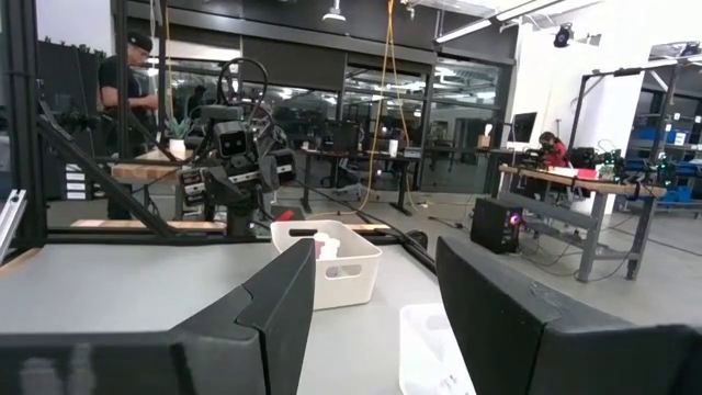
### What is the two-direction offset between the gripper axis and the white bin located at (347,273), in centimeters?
left by 1.2cm; down by 23.0cm

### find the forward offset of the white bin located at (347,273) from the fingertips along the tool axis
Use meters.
approx. 0.342m

